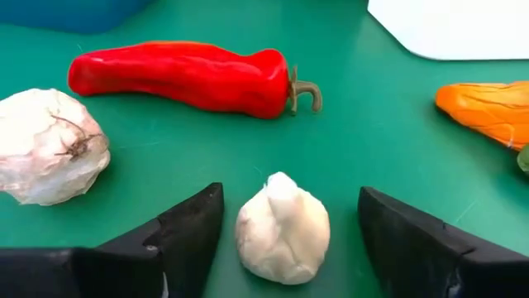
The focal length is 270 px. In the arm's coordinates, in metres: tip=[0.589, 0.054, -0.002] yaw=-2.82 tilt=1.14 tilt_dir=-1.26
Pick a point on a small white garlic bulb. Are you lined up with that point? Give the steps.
Small white garlic bulb: pixel (282, 229)
Where the gripper would land, going straight down: (290, 202)
Error right in the picture ~ -0.006 m
Error up in the picture ~ -0.025 m
Picture right, in the arm's axes = (cos(yaw), sin(yaw)) = (cos(-2.82), sin(-2.82)) = (-0.949, -0.316)
Picture up, in the arm's axes = (-sin(yaw), cos(yaw)) = (0.316, -0.949)
Move = error right * picture right + error up * picture up = -0.006 * (-0.949, -0.316) + (-0.025) * (0.316, -0.949) = (-0.002, 0.026) m
New position = tip + move = (0.589, 0.054) + (-0.002, 0.026) = (0.587, 0.080) m
Distance to move = sqrt((-0.002)**2 + 0.026**2) = 0.026 m
Lined up (within 0.02 m)? 0.026 >= 0.02, so no
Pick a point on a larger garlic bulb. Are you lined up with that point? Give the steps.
Larger garlic bulb: pixel (45, 146)
Where the gripper would land, going straight down: (290, 202)
Error right in the picture ~ -0.085 m
Error up in the picture ~ 0.000 m
Picture right, in the arm's axes = (cos(yaw), sin(yaw)) = (cos(-2.82), sin(-2.82)) = (-0.949, -0.316)
Picture up, in the arm's axes = (-sin(yaw), cos(yaw)) = (0.316, -0.949)
Move = error right * picture right + error up * picture up = -0.085 * (-0.949, -0.316) + 0.000 * (0.316, -0.949) = (0.081, 0.027) m
New position = tip + move = (0.589, 0.054) + (0.081, 0.027) = (0.670, 0.081) m
Distance to move = sqrt(0.081**2 + 0.027**2) = 0.085 m
Lined up (within 0.02 m)? 0.085 >= 0.02, so no
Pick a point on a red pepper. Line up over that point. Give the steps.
Red pepper: pixel (190, 76)
Where the gripper would land, going straight down: (290, 202)
Error right in the picture ~ -0.049 m
Error up in the picture ~ 0.055 m
Picture right, in the arm's axes = (cos(yaw), sin(yaw)) = (cos(-2.82), sin(-2.82)) = (-0.949, -0.316)
Picture up, in the arm's axes = (-sin(yaw), cos(yaw)) = (0.316, -0.949)
Move = error right * picture right + error up * picture up = -0.049 * (-0.949, -0.316) + 0.055 * (0.316, -0.949) = (0.064, -0.037) m
New position = tip + move = (0.589, 0.054) + (0.064, -0.037) = (0.653, 0.017) m
Distance to move = sqrt(0.064**2 + (-0.037)**2) = 0.074 m
Lined up to begin with (within 0.02 m)? 0.074 >= 0.02, so no
